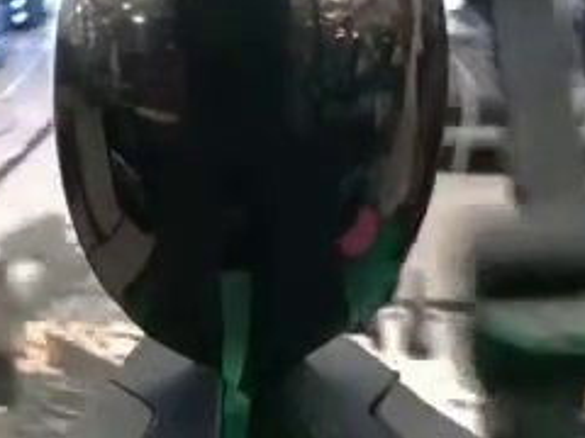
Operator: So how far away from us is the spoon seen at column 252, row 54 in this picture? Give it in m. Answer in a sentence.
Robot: The estimated depth of the spoon seen at column 252, row 54 from the camera is 0.068 meters.
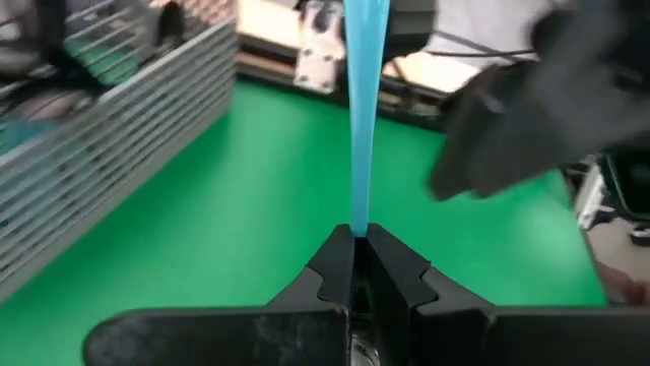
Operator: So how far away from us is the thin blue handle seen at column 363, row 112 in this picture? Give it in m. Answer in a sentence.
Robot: The estimated depth of the thin blue handle seen at column 363, row 112 from the camera is 0.087 meters.
